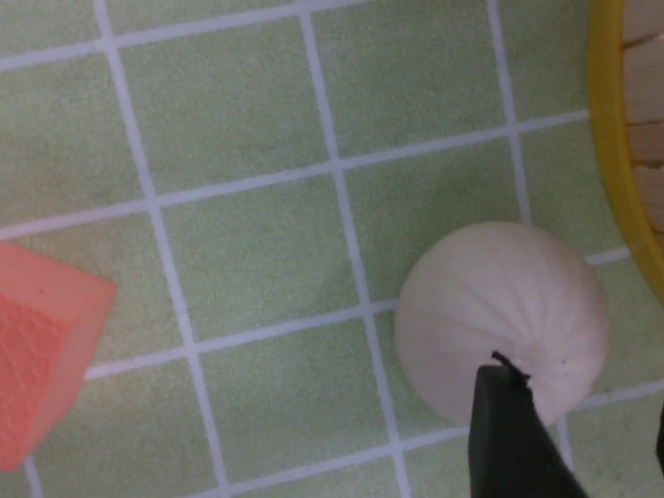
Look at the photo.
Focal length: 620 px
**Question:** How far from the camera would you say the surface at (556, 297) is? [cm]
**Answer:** about 14.3cm

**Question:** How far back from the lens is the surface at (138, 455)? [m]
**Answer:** about 0.170m

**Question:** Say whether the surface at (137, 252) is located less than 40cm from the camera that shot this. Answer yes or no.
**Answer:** yes

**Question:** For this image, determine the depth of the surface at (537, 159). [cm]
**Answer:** about 16.9cm

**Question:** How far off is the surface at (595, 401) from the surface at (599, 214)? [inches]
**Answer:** about 2.1in

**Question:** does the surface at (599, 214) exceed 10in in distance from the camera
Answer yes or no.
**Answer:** no

